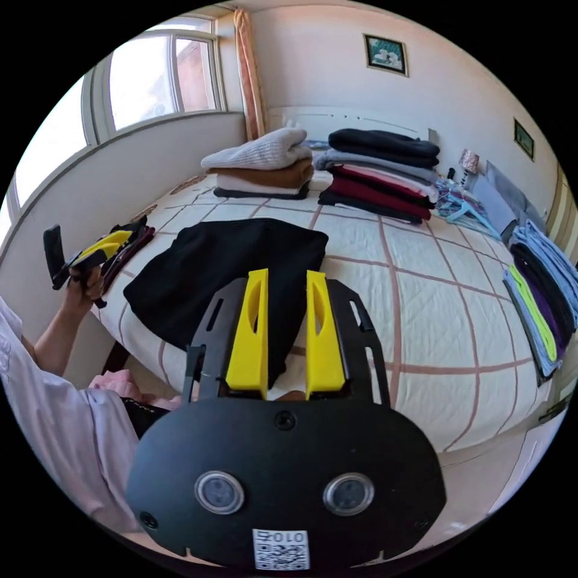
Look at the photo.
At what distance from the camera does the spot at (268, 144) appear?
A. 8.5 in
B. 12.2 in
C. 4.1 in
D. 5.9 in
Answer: B. 12.2 in
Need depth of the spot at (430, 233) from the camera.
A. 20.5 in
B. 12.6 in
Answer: B. 12.6 in
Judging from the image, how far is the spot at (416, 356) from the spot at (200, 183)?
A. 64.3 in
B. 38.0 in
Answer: B. 38.0 in
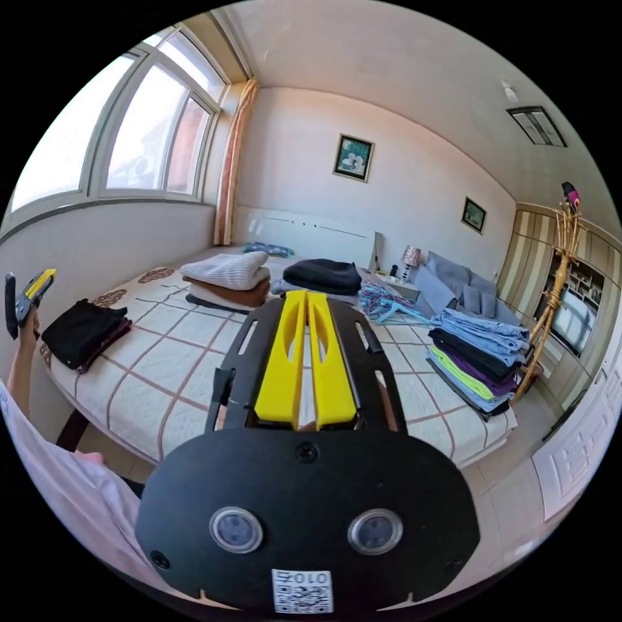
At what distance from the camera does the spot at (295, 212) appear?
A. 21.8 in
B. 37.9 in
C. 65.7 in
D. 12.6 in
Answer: C. 65.7 in
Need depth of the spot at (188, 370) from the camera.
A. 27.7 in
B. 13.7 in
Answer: B. 13.7 in
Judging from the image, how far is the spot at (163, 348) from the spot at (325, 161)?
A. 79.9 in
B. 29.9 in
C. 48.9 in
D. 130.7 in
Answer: A. 79.9 in
